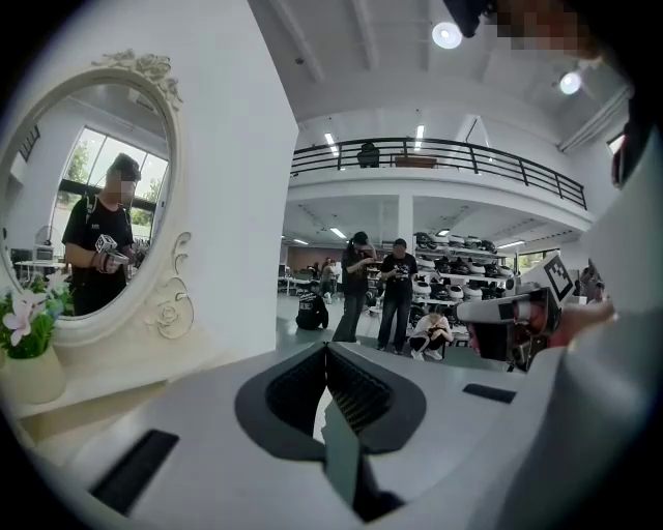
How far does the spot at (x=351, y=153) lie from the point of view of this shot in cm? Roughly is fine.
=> 294
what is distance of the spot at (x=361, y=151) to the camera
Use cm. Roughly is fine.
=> 286
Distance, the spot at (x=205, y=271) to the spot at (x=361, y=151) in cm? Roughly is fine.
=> 361
